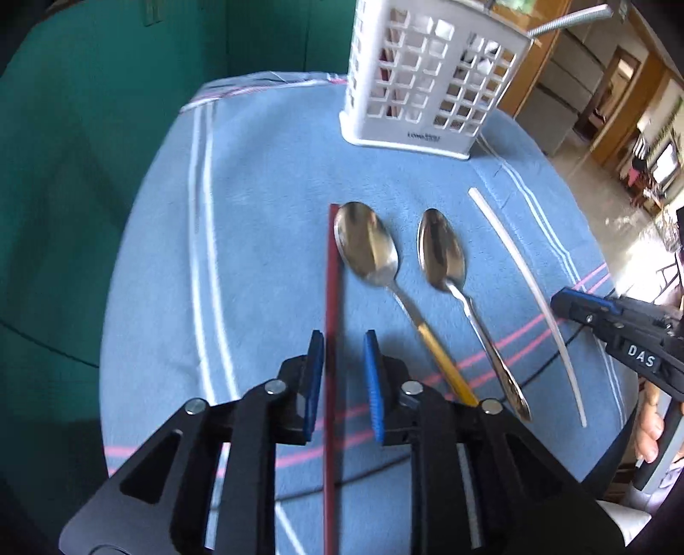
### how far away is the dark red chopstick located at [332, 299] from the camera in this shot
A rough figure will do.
approx. 0.15 m

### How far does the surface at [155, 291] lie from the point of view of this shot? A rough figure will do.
approx. 0.13 m

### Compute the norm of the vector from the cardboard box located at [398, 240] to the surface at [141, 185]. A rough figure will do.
I can't spot any cardboard box.

